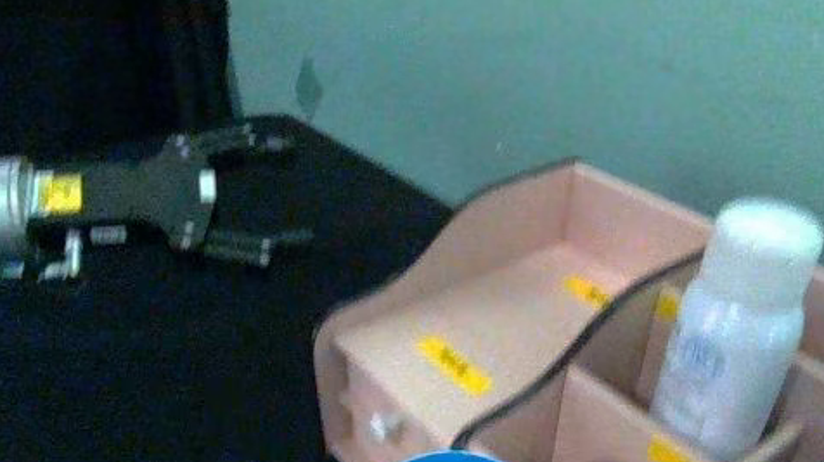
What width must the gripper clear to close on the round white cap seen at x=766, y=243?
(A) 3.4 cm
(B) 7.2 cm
(A)
